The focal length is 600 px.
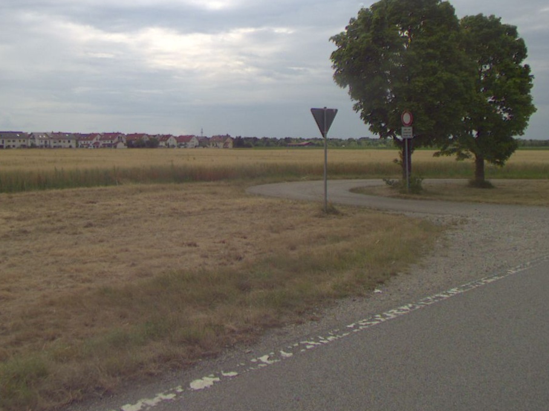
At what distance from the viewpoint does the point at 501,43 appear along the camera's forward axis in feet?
99.2

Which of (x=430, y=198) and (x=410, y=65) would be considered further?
(x=410, y=65)

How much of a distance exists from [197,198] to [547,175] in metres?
28.2

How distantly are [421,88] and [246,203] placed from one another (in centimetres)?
1505

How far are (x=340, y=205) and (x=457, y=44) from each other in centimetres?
1204

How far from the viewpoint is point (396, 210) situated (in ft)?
57.0

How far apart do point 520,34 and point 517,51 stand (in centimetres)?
92

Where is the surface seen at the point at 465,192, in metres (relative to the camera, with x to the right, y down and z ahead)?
(7.57, -0.59, 26.24)

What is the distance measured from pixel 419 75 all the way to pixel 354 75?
2606 mm

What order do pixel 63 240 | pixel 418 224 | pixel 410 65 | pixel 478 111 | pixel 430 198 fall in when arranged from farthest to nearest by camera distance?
pixel 478 111, pixel 410 65, pixel 430 198, pixel 418 224, pixel 63 240

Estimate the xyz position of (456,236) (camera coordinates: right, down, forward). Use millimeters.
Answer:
(3295, 518, 12110)

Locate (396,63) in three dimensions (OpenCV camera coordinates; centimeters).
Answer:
(551, -633, 2861)

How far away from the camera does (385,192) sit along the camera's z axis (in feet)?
81.6

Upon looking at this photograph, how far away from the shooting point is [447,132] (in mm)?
27222

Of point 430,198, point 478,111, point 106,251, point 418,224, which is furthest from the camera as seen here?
point 478,111

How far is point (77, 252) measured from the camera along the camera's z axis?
29.6 ft

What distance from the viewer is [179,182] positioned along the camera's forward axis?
2679cm

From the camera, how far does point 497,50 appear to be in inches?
1193

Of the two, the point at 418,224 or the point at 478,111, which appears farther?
the point at 478,111

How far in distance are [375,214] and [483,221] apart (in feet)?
7.98

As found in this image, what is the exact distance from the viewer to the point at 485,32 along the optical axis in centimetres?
3016

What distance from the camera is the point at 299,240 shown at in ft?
35.5

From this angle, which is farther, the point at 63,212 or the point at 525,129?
the point at 525,129
